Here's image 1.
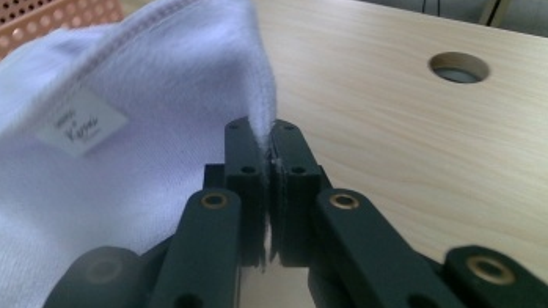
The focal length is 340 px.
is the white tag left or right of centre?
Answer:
left
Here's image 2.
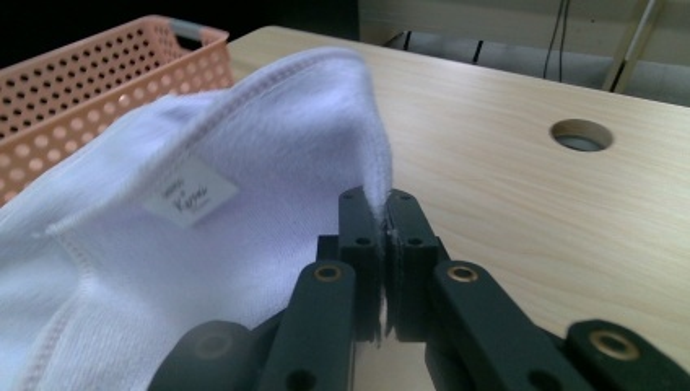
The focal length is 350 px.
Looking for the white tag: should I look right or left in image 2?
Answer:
left
